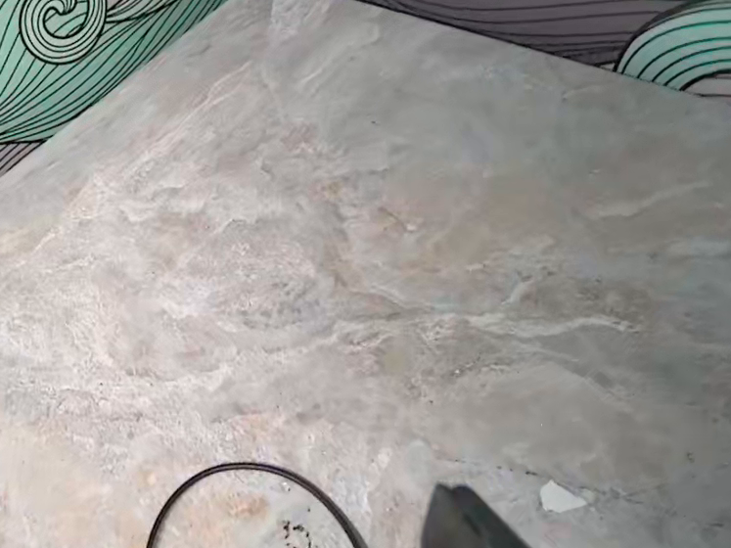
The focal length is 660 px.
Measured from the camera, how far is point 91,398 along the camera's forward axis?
471mm

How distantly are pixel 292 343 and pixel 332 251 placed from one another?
0.261 ft

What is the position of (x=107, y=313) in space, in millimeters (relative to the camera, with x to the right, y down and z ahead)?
(-205, 33, 513)

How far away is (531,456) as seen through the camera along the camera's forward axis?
425 millimetres

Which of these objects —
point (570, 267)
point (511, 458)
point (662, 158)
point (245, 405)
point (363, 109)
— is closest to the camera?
point (511, 458)

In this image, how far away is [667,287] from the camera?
478 mm

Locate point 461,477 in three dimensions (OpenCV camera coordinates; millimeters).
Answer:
(45, 101, 421)

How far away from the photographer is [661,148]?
1.775ft

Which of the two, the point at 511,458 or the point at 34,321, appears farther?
the point at 34,321

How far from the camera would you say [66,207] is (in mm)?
591

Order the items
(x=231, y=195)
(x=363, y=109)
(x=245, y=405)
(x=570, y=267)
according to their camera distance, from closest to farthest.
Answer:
1. (x=245, y=405)
2. (x=570, y=267)
3. (x=231, y=195)
4. (x=363, y=109)

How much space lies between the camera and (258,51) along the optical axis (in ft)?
2.292

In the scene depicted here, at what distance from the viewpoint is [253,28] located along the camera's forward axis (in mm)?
723

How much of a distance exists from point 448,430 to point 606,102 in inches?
11.38

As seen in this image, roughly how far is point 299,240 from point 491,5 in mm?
296

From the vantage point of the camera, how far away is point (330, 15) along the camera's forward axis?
2.348 ft

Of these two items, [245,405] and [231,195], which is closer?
[245,405]

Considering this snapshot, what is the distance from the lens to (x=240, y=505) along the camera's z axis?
0.421m

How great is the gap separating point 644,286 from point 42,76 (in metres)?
0.599

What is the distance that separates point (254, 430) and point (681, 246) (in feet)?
0.953

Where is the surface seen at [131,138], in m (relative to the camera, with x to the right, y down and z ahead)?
(-0.237, -0.128, 0.642)

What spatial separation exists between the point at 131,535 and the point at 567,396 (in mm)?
267

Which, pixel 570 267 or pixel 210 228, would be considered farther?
pixel 210 228
